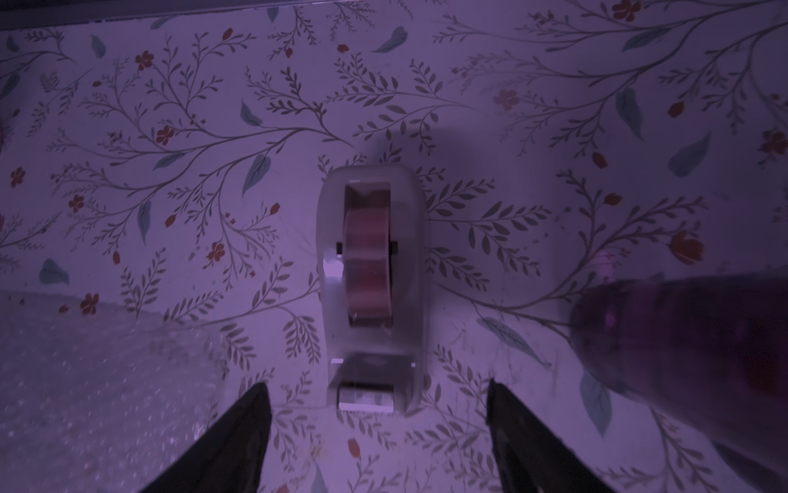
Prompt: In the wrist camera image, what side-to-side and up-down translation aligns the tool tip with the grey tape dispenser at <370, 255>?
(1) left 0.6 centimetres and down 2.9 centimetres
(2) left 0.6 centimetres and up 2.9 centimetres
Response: (2)

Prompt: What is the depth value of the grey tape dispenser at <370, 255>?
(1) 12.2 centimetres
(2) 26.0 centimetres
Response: (1)

